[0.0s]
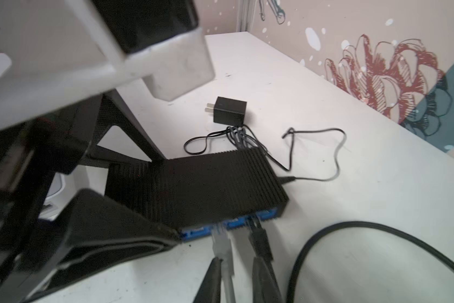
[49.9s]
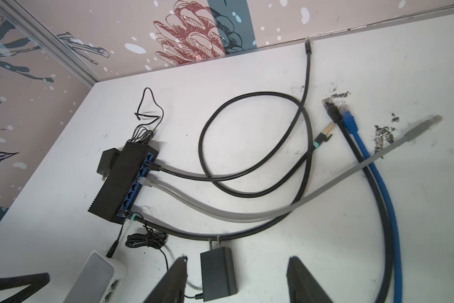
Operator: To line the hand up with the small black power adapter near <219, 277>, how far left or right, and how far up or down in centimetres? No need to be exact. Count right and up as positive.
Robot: [-2, -12]
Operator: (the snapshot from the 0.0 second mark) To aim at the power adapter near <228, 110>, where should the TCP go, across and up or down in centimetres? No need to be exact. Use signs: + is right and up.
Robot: [-1, +3]
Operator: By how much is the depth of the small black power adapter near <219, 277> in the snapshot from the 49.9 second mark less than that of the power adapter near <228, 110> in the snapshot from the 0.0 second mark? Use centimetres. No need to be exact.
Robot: 6
